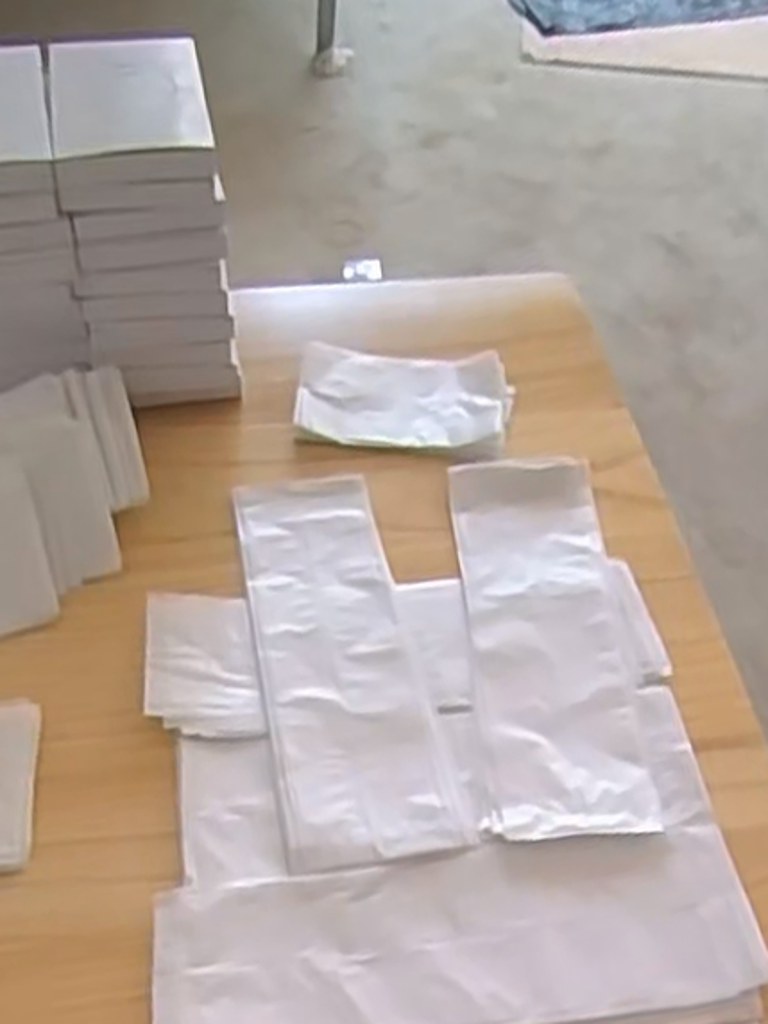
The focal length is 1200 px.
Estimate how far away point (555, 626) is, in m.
0.643
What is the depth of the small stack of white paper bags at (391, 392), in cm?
76.0
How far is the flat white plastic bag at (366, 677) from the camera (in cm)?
63.4
